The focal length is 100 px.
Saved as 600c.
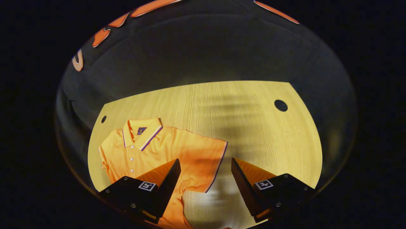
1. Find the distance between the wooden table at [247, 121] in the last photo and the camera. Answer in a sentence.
By my estimate, the wooden table at [247, 121] in the last photo is 26 cm from the camera.
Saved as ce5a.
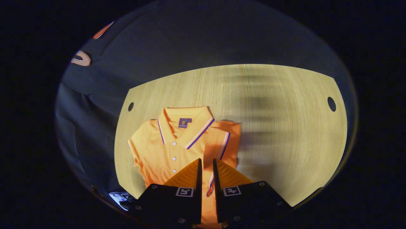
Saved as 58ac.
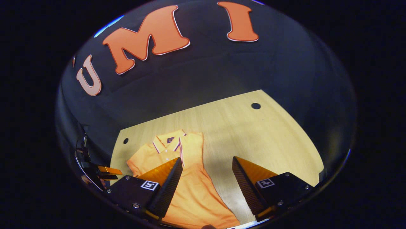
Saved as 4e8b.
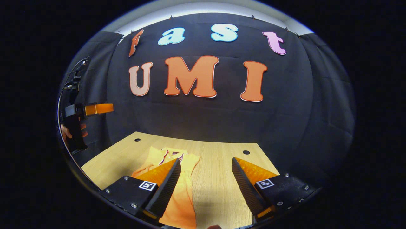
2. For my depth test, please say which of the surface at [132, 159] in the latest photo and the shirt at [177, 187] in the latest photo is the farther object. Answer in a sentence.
Of the surface at [132, 159] in the latest photo and the shirt at [177, 187] in the latest photo, the camera is farther from the surface at [132, 159] in the latest photo.
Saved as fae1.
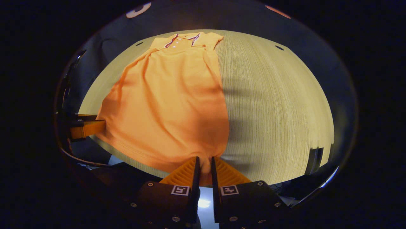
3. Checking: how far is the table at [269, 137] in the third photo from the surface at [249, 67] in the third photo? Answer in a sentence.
The distance of the table at [269, 137] in the third photo from the surface at [249, 67] in the third photo is about 39 cm.
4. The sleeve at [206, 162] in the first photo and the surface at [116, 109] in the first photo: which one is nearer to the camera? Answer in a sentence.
Weighing the sleeve at [206, 162] in the first photo against the surface at [116, 109] in the first photo for camera distance, the nearer is the sleeve at [206, 162] in the first photo.
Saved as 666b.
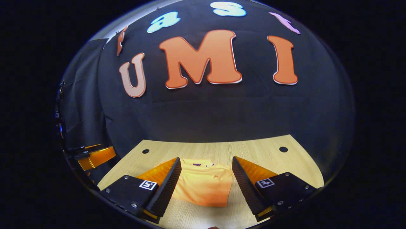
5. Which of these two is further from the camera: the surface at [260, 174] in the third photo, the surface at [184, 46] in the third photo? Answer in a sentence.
Depth comparison of the surface at [260, 174] in the third photo and the surface at [184, 46] in the third photo: the farther is the surface at [184, 46] in the third photo.
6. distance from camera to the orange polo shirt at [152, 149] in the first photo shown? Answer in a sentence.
The distance between the lens and the orange polo shirt at [152, 149] in the first photo shown is 23 cm.
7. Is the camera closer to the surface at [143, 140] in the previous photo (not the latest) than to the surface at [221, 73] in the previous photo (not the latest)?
yep
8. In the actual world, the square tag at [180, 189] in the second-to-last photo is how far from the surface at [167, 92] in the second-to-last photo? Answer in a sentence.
The distance of the square tag at [180, 189] in the second-to-last photo from the surface at [167, 92] in the second-to-last photo is about 17 cm.
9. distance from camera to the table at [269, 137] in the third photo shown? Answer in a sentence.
Along the camera's viewing axis, the table at [269, 137] in the third photo shown is 35 cm out.
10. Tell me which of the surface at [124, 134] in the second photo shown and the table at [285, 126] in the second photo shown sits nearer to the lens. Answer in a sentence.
In the comparison between the surface at [124, 134] in the second photo shown and the table at [285, 126] in the second photo shown, the closer to the camera is the table at [285, 126] in the second photo shown.
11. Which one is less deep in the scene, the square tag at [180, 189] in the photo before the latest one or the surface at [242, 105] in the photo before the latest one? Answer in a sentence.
Between the square tag at [180, 189] in the photo before the latest one and the surface at [242, 105] in the photo before the latest one, the one closer to the camera is the square tag at [180, 189] in the photo before the latest one.
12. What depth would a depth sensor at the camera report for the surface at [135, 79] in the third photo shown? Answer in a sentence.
Along the camera's viewing axis, the surface at [135, 79] in the third photo shown is 37 cm out.
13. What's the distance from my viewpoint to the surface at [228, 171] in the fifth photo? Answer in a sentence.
The range from the camera to the surface at [228, 171] in the fifth photo is 10 cm.
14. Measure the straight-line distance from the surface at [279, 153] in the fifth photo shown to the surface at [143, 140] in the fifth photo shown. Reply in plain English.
Straight-line distance, the surface at [279, 153] in the fifth photo shown to the surface at [143, 140] in the fifth photo shown: 23 cm.
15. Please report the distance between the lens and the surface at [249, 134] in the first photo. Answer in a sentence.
The surface at [249, 134] in the first photo has a depth from the camera of 23 cm.
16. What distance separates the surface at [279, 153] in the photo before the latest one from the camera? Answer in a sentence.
The camera is separated from the surface at [279, 153] in the photo before the latest one by 13 cm.
